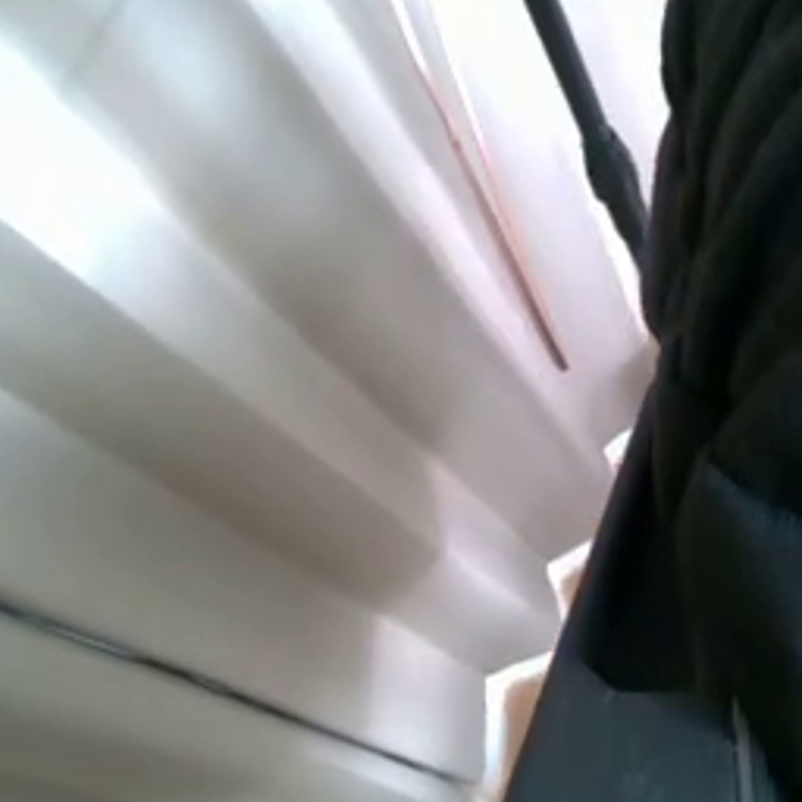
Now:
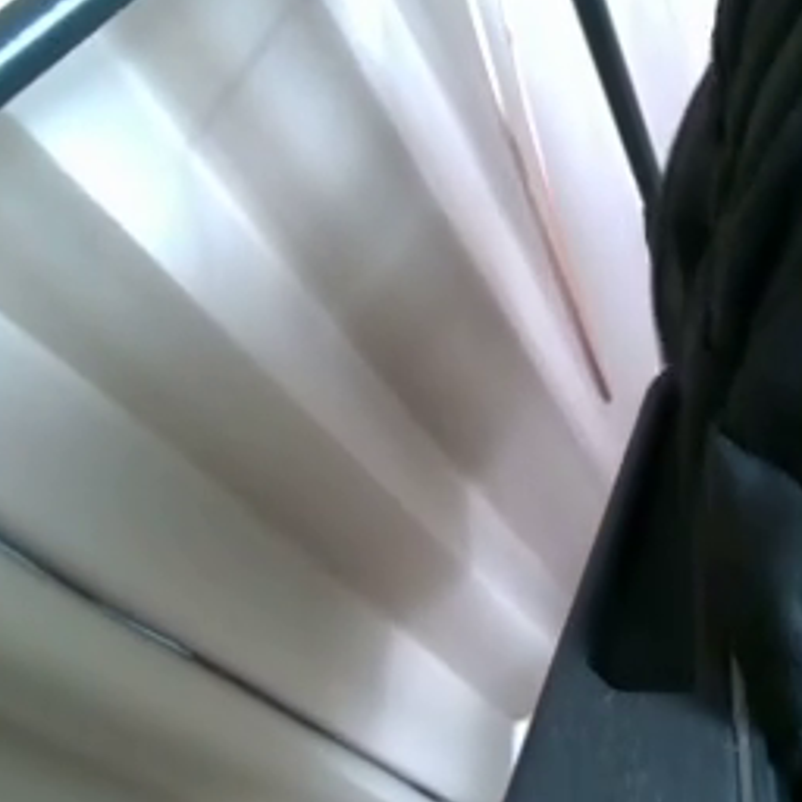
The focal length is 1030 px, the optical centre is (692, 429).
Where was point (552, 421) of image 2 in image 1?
[509, 387]
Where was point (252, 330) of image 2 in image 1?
[167, 315]
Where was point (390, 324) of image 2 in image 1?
[316, 288]
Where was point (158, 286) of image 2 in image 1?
[46, 274]
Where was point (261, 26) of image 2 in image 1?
out of view
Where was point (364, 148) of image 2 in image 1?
[262, 94]
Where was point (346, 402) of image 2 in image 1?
[277, 377]
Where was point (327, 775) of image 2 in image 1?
[309, 764]
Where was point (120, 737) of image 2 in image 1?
[69, 755]
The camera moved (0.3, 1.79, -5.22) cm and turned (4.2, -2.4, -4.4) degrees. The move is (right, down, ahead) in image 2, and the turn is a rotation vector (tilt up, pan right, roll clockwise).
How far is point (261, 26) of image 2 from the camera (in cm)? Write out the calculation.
In image 1: out of view, so can't triangulate
Estimated depth ~ 70.9 cm
